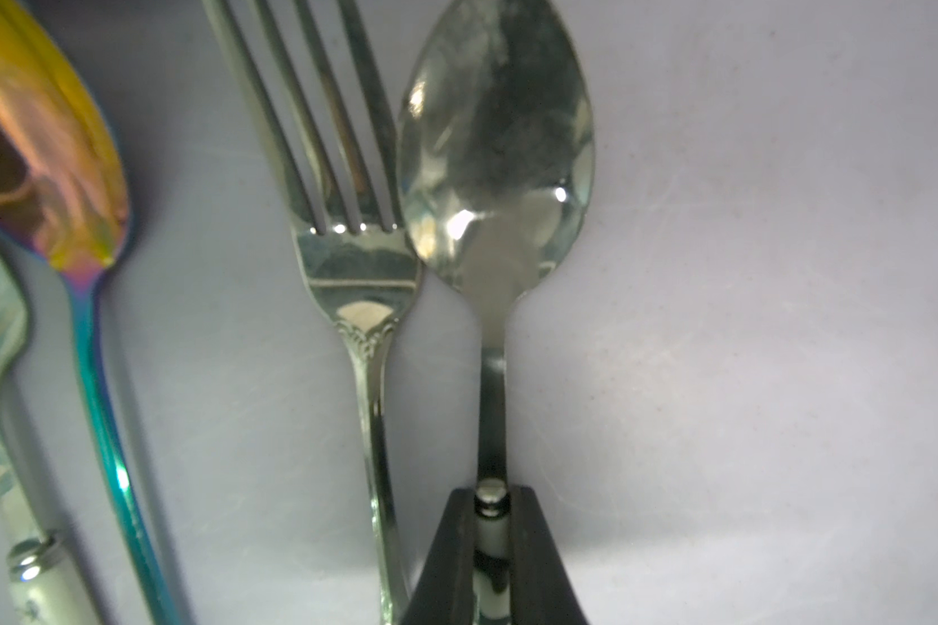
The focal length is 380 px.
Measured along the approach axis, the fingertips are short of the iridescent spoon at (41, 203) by 0.8 centimeters.
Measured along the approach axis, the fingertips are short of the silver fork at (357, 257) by 1.5 centimeters.
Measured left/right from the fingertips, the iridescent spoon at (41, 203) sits 8.4 centimeters to the left.
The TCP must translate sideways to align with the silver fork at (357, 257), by 2.9 centimeters to the left.
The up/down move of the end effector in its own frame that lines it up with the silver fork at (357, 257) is 5.6 centimeters up.
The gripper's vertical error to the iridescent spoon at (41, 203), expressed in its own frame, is 6.9 centimeters up.
